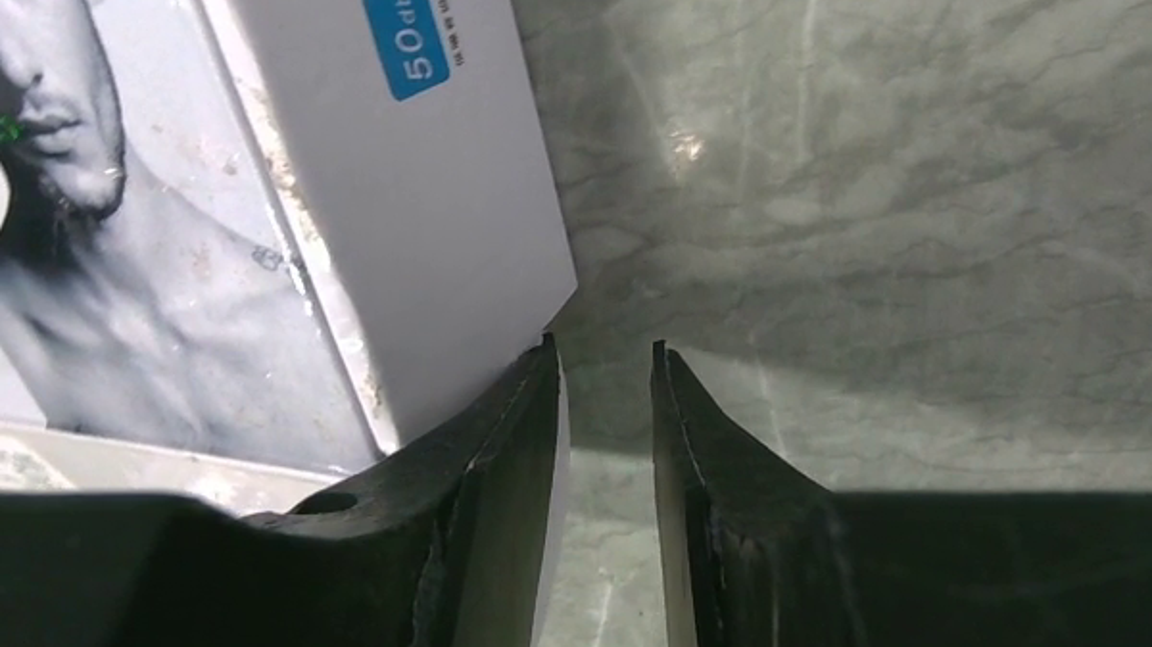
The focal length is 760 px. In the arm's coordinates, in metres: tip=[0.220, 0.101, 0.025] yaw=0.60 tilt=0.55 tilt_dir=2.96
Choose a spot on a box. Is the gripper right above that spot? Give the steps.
Box: pixel (283, 240)
Spot straight below the gripper: (635, 323)
Gap right in the picture: about -0.024 m
Gap up in the picture: about 0.043 m
Picture right, in the arm's axes = (cos(yaw), sin(yaw)) = (cos(0.60), sin(0.60)) = (0.825, 0.565)
Picture up, in the arm's axes = (-sin(yaw), cos(yaw)) = (-0.565, 0.825)
Move = gap right * picture right + gap up * picture up = -0.024 * (0.825, 0.565) + 0.043 * (-0.565, 0.825) = (-0.044, 0.022) m
New position = tip + move = (0.220, 0.101) + (-0.044, 0.022) = (0.176, 0.123) m
Distance to move = sqrt((-0.044)^2 + 0.022^2) = 0.049 m
Lined up (within 0.02 m)? 0.049 >= 0.02, so no
